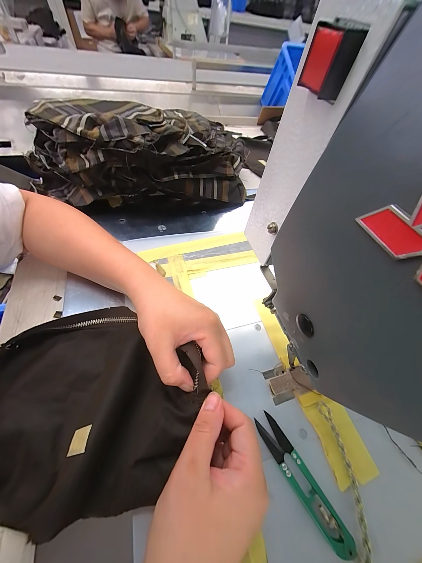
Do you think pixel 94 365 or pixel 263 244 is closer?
pixel 263 244

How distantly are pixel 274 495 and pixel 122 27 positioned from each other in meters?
2.879

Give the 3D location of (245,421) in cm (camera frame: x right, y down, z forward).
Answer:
(2.7, 11.1, 15.6)

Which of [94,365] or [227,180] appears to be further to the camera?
[227,180]

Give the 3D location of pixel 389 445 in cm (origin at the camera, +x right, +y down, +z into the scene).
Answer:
(18.3, 16.9, 20.2)

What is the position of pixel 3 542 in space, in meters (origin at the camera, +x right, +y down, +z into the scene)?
(-0.161, 0.202, 0.152)

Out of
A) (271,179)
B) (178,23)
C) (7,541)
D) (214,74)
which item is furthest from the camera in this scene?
(178,23)

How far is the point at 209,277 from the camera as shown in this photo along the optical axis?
0.979 ft

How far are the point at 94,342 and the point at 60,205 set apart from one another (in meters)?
0.182

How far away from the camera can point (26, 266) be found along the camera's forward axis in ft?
0.936

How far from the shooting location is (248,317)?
0.267 meters

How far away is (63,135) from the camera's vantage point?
0.924 feet

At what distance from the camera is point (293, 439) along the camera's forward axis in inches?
7.86

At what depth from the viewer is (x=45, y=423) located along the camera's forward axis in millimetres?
180

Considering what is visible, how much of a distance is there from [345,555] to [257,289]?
9.74 inches

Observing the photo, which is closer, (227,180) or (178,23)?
(227,180)

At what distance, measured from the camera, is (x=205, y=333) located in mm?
175

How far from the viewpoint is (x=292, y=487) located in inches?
6.90

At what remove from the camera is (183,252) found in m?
0.316

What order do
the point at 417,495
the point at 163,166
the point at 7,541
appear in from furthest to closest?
the point at 163,166
the point at 417,495
the point at 7,541

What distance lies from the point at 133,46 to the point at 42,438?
2814 millimetres

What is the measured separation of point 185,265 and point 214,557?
0.861 feet

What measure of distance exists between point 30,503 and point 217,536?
0.162 m
